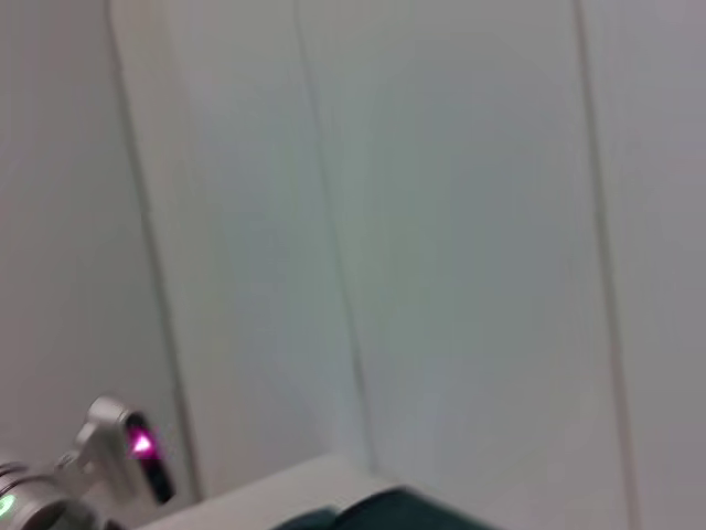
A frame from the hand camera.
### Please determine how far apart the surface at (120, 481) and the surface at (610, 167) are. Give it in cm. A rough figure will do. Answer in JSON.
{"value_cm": 43}

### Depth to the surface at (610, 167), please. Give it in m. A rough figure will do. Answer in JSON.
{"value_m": 0.50}

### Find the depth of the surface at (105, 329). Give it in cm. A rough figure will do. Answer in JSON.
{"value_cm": 150}

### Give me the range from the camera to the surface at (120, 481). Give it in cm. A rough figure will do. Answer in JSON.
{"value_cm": 50}

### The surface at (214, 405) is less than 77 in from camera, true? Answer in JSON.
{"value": true}

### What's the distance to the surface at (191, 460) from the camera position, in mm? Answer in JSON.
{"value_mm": 1594}

